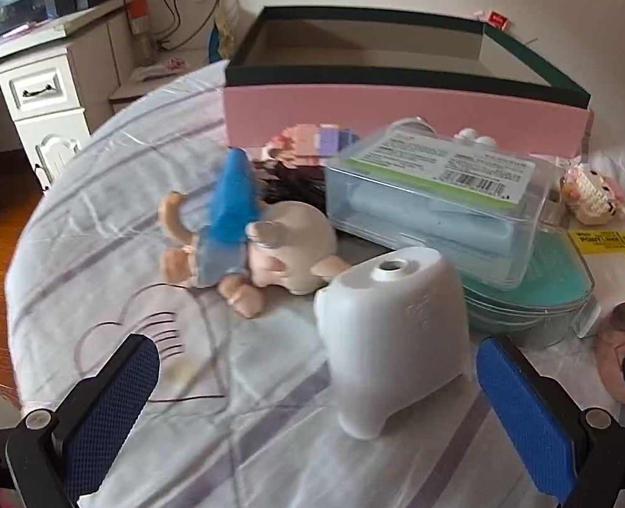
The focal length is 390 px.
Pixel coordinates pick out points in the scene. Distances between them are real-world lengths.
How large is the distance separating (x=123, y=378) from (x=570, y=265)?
0.172 m

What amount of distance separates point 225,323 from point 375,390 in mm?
72

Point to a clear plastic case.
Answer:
[438, 202]

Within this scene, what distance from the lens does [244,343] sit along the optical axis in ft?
0.492

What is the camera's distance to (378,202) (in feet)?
0.481

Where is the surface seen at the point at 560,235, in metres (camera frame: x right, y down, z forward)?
(0.117, -0.007, 0.154)

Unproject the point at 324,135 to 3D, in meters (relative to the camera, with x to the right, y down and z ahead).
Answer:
(0.006, -0.059, 0.185)

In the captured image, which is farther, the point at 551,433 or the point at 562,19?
the point at 562,19

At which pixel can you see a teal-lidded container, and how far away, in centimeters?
(541, 283), 13.6 centimeters

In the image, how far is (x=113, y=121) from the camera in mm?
293

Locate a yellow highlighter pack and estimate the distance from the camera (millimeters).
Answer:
(613, 242), 175 millimeters

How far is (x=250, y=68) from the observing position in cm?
22.3

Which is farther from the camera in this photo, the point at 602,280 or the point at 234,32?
the point at 234,32

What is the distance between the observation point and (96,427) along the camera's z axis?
7.3 cm

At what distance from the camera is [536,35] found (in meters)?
1.225

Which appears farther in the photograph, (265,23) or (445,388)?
(265,23)

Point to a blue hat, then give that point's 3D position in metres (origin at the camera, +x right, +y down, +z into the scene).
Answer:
[241,239], at (-0.029, -0.006, 0.157)

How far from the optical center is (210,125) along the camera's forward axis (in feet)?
0.915

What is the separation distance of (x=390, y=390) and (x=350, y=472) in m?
0.033

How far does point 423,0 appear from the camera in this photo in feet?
3.817

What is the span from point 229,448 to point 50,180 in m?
1.307
